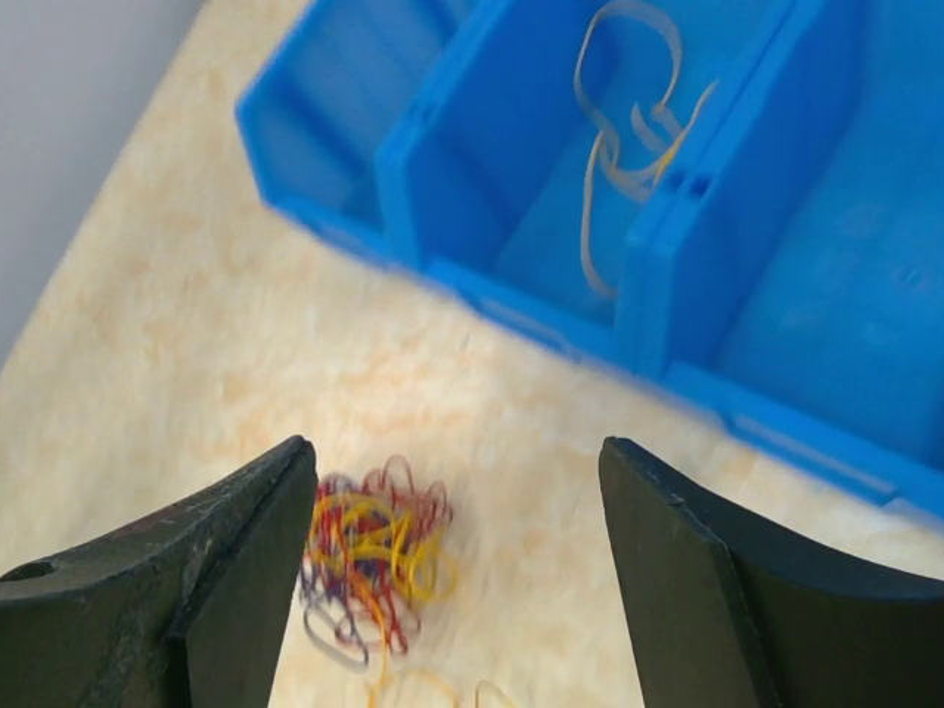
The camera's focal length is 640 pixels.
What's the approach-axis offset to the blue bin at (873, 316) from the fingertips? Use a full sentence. The along-axis distance from the fingertips to the blue bin at (873, 316) works out to 5.2 inches.
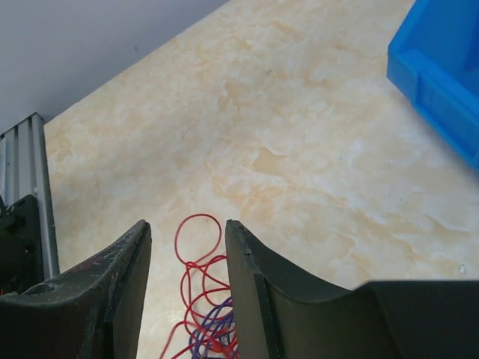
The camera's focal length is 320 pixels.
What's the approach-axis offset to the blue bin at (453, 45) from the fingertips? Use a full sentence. The along-axis distance from the fingertips to the blue bin at (453, 45) works out to 6.5 inches.
